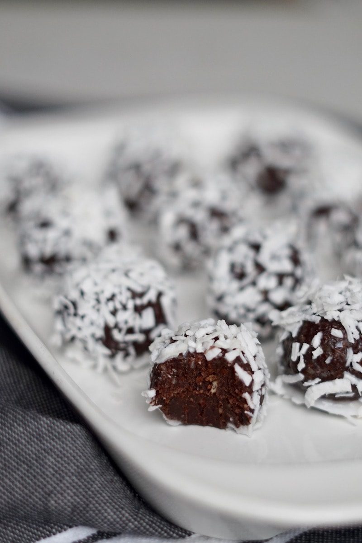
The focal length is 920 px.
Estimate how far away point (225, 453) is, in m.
0.203
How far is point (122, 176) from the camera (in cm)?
30.6
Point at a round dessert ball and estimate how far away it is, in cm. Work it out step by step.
Pixel: (113, 311)
Edges: (65, 345), (165, 274)
Span in the image = √((165 - 65)² + (345 - 274)²) = 123 px
Real span ≈ 3.1 cm
Depth = focal length × real span / span in the image = 920 × 3.1 / 123 = 23.2 cm
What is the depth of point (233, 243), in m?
0.251
